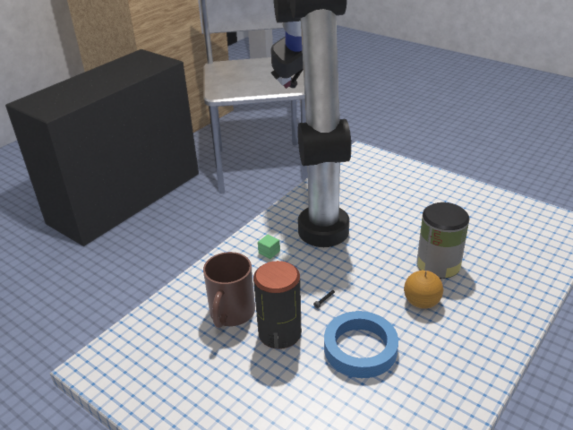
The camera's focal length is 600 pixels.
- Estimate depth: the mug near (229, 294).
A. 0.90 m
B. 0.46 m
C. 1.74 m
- A
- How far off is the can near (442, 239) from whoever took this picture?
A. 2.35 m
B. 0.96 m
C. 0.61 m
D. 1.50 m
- B
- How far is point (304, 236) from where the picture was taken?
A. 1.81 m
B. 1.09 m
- B
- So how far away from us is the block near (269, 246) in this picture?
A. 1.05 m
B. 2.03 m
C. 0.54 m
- A
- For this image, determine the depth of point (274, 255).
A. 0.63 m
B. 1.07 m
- B
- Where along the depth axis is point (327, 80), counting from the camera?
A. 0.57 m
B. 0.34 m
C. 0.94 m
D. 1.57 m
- C
